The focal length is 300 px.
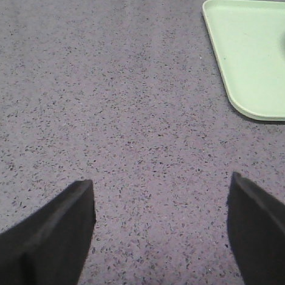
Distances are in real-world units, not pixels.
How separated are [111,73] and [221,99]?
13.3 centimetres

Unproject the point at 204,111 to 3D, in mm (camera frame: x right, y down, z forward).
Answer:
(67, -35, 321)

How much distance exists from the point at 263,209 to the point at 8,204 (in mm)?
212

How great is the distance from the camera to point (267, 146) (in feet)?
0.962

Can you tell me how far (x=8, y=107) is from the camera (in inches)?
12.23

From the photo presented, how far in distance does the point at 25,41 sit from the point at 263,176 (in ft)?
1.071

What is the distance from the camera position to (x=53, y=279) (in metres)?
0.081

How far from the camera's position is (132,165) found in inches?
10.69

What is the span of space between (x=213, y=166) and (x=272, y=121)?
9.6 centimetres

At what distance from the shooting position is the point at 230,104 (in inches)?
13.01

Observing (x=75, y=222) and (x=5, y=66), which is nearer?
(x=75, y=222)

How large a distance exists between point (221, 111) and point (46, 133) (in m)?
0.182

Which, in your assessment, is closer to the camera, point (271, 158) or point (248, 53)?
point (271, 158)

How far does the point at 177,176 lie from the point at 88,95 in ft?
0.447

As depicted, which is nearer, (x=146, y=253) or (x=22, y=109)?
(x=146, y=253)

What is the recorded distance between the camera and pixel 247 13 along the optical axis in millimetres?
465

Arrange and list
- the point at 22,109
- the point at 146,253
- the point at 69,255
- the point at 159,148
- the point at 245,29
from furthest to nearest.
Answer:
the point at 245,29 > the point at 22,109 > the point at 159,148 > the point at 146,253 > the point at 69,255

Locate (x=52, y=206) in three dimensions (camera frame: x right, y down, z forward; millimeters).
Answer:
(-27, 19, 92)

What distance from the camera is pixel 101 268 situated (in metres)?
0.217

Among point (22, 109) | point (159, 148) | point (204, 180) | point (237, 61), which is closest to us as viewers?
point (204, 180)

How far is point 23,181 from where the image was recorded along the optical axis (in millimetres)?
258

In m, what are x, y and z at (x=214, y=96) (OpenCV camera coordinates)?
(0.083, -0.053, 0.337)

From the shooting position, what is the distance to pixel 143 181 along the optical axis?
26.1 centimetres
